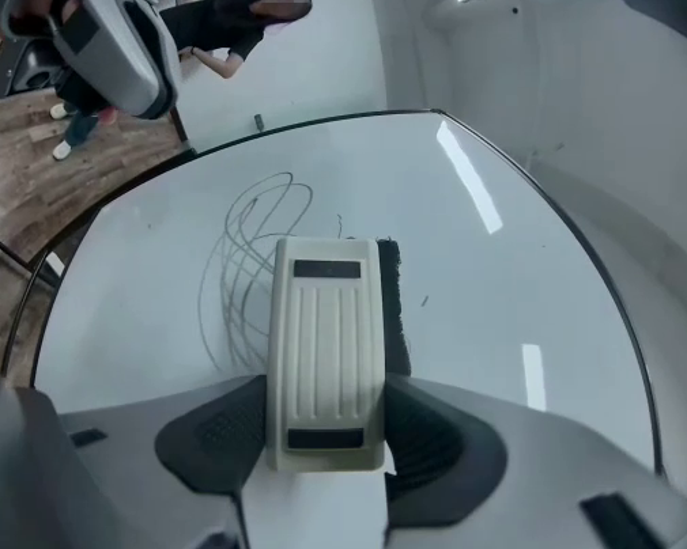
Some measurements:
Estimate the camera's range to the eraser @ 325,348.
Roughly 9 cm from the viewpoint.

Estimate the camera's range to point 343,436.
Roughly 8 cm from the viewpoint.

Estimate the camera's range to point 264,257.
Roughly 19 cm from the viewpoint.

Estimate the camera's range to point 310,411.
Roughly 8 cm from the viewpoint.

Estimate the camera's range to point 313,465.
Roughly 7 cm from the viewpoint.

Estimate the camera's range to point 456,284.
Roughly 16 cm from the viewpoint.

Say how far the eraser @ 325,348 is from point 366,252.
Close to 5 cm.

